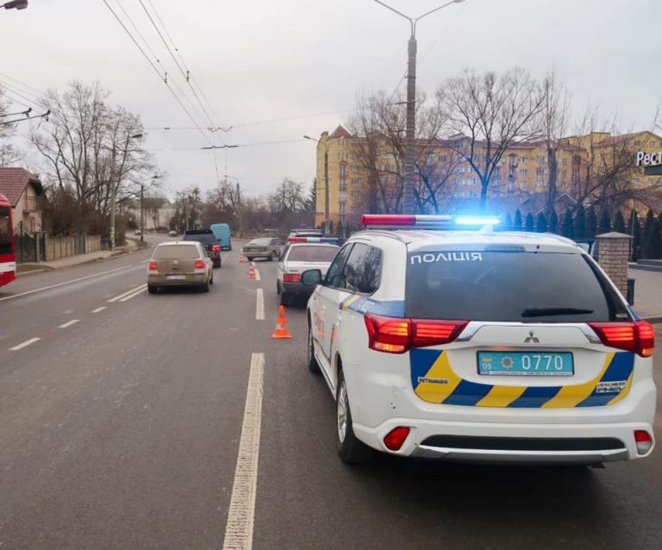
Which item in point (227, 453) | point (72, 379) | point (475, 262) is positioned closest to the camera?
point (475, 262)

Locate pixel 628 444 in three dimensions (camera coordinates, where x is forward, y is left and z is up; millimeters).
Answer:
(3361, -1729, -983)

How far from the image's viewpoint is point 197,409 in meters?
5.42

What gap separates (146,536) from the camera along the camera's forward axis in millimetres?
3131

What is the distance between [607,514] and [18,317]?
11.8 meters

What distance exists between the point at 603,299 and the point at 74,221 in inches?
1855

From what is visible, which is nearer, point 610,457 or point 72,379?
point 610,457

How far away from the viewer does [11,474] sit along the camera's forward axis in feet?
12.9

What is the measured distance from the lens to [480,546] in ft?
10.1

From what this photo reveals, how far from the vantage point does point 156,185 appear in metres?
64.0

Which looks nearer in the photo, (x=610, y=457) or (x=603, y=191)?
(x=610, y=457)

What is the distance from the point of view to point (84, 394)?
5.93 m

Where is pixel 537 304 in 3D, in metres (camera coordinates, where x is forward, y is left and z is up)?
(3.47, -1.24, -0.18)

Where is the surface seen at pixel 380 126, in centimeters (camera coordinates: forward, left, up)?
(3847, -329, 988)

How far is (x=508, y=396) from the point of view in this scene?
334 cm

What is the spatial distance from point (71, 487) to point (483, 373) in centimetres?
269

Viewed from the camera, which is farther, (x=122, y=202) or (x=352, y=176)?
(x=122, y=202)

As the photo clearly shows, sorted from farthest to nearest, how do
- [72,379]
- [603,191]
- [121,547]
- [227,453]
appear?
[603,191] → [72,379] → [227,453] → [121,547]

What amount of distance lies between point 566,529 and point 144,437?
3162 mm

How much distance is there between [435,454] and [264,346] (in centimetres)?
553

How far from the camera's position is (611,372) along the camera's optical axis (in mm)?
3396

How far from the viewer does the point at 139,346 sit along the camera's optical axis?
859 cm

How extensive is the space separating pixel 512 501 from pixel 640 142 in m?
36.7
